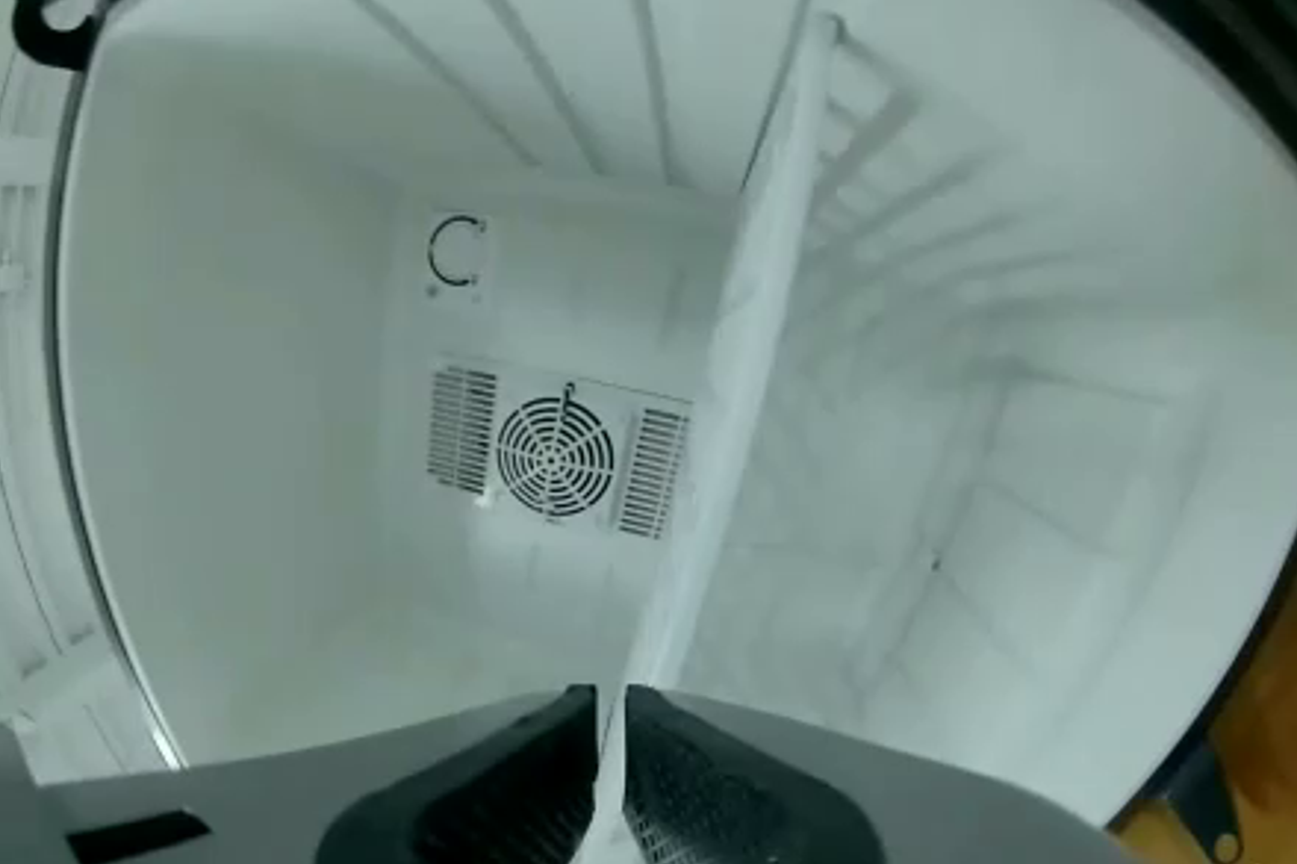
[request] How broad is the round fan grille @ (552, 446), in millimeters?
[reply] 80 mm.
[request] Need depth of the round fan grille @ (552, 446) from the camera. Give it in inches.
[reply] 11.5 in.
